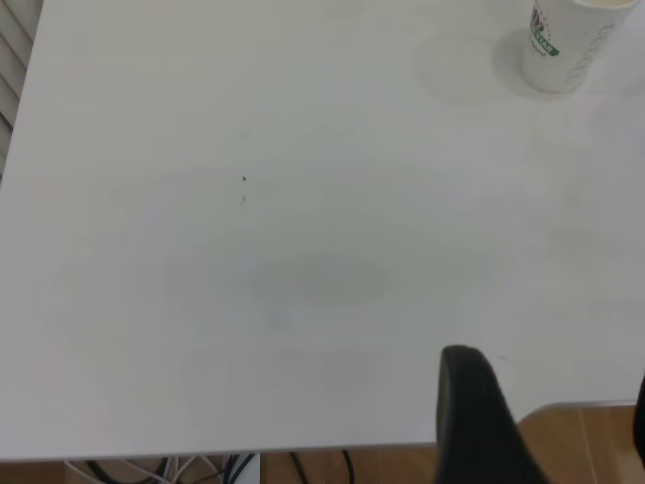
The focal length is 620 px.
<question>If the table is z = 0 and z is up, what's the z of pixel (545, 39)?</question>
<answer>64 millimetres</answer>
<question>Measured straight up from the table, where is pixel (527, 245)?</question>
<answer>0 millimetres</answer>
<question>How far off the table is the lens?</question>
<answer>481 millimetres</answer>
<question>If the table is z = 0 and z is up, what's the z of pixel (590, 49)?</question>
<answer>69 millimetres</answer>
